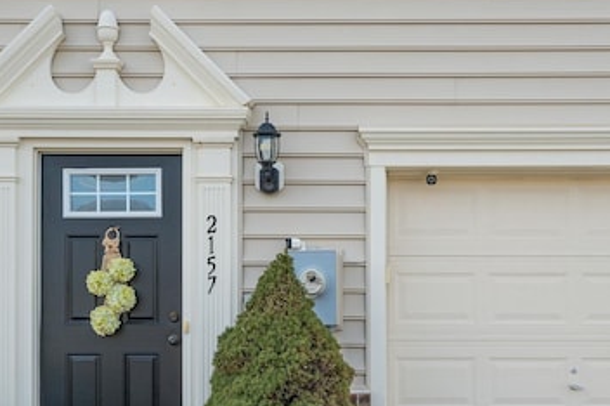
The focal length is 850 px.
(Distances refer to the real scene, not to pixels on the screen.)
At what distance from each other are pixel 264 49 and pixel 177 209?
1.14 m

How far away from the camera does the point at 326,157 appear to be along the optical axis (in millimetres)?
5358

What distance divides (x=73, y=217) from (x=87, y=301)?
53cm

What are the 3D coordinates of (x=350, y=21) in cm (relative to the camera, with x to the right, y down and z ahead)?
(29, -113, 542)

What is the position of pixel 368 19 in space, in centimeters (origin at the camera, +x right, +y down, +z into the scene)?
(40, -114, 541)

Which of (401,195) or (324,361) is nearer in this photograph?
(324,361)

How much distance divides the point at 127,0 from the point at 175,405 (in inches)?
101

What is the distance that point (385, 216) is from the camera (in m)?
5.29

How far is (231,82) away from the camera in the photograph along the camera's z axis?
5334 millimetres

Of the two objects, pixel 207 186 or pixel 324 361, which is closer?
pixel 324 361

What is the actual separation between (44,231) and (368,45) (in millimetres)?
2363

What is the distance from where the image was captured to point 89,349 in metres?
5.39

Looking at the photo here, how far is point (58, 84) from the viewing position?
18.0 ft

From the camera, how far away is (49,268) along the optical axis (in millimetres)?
5453

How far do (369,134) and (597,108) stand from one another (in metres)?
1.44

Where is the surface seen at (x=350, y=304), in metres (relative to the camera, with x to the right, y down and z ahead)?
(0.29, 0.63, 5.24)

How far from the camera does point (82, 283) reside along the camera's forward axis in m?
5.42

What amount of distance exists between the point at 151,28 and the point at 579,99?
8.90 feet

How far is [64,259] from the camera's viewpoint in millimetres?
5445

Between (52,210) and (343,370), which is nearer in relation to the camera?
(343,370)

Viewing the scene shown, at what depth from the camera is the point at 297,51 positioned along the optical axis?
214 inches
